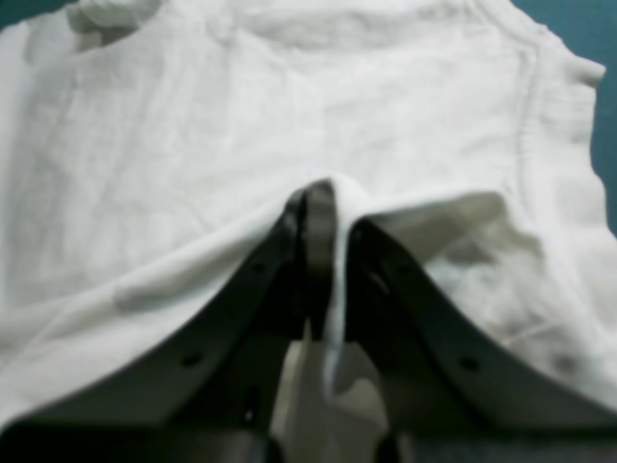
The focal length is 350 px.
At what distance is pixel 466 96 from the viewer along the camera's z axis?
17.7 cm

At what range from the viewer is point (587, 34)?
17.1 centimetres

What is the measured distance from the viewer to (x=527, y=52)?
0.176 metres

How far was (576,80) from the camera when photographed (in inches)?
6.44

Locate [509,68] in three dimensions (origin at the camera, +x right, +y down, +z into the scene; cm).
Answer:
(10.6, -8.6, 17.8)

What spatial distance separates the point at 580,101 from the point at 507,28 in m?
0.059

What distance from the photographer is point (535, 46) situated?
17.6 cm

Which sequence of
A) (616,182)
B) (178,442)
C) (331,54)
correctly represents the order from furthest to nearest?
(331,54) → (616,182) → (178,442)

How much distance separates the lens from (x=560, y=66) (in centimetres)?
16.8

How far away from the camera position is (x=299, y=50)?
8.57 inches

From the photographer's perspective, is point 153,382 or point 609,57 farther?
point 609,57

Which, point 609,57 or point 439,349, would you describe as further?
point 609,57

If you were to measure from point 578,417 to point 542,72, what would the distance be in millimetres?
182

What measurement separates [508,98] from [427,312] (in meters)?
0.156

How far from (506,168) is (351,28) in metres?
0.128

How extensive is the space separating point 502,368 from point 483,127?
0.145 m

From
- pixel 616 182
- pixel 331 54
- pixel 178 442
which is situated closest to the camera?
pixel 178 442

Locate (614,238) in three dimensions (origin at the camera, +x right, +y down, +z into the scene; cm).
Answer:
(12.6, 0.3, 13.6)

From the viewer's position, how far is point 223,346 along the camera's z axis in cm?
6.2

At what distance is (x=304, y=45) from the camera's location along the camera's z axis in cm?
21.8

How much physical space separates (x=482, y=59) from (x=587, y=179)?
0.279 ft

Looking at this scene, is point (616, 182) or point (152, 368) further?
point (616, 182)

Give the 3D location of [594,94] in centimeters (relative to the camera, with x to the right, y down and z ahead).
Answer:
(13.8, -6.6, 15.9)
